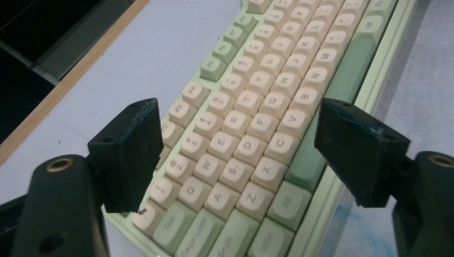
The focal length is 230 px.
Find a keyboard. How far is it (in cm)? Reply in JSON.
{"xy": [300, 70], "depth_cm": 17.0}
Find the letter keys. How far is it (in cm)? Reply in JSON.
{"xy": [252, 133], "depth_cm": 15.7}
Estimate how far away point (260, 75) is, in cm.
17.7
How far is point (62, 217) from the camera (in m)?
0.053
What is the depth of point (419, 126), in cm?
14.8
